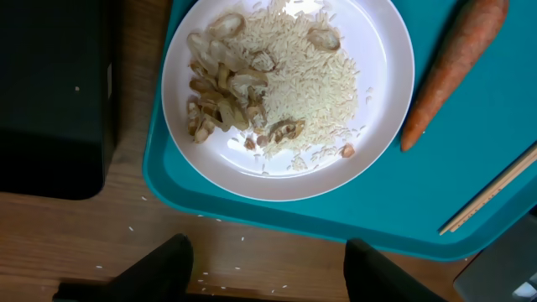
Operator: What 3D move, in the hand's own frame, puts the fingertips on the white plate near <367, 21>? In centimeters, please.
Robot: 6.9 centimeters to the right; 7.1 centimeters up; 14.0 centimeters forward.
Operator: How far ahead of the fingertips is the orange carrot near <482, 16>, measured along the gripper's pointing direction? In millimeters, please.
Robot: 129 millimeters.
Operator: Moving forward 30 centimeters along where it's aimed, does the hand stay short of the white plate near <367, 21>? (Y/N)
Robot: N.
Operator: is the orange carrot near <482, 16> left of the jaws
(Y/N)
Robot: N.
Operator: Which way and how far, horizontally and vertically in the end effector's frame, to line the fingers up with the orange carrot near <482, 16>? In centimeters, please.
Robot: 14.1 centimeters to the right; 7.4 centimeters up.
